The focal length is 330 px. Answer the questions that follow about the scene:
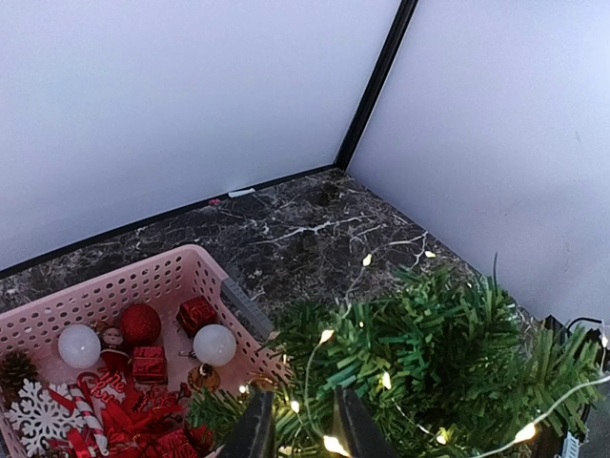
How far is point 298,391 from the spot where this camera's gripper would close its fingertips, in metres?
0.063

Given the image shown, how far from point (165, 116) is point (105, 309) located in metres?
0.284

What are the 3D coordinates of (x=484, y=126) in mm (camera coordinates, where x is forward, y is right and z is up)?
(651, 438, 242)

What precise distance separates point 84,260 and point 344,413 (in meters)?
0.444

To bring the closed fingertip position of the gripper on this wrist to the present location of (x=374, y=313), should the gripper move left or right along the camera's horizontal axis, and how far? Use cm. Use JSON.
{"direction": "right", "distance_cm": 3.2}

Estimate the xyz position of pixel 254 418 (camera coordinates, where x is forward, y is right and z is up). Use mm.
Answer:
(75, -11, -49)

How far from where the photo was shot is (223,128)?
541 mm

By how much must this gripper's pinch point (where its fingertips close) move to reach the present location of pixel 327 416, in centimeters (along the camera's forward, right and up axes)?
(4.4, 1.2, -3.3)

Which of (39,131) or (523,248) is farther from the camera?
(523,248)

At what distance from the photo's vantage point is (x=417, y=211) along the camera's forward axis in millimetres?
837

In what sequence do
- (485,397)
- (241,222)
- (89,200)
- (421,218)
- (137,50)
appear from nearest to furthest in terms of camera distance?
(485,397) < (137,50) < (89,200) < (241,222) < (421,218)

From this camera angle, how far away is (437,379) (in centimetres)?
13.1

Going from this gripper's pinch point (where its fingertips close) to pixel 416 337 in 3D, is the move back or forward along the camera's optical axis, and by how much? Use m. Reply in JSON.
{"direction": "forward", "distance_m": 0.036}

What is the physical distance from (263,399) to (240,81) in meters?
0.519

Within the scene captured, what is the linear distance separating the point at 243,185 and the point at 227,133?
0.149 m

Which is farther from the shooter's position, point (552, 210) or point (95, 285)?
point (552, 210)

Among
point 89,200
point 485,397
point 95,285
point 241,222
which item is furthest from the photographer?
point 241,222

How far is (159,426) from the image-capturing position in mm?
262

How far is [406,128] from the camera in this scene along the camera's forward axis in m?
0.790

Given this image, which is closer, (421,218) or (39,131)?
(39,131)

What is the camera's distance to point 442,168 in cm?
75.6

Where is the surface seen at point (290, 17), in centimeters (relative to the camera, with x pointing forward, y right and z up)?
(48.1, -1.1, 36.5)

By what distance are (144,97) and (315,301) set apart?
0.382 metres

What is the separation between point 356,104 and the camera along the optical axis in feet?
2.687

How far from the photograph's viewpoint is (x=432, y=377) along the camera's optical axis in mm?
131

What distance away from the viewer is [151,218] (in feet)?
1.712

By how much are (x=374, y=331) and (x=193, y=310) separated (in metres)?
0.270
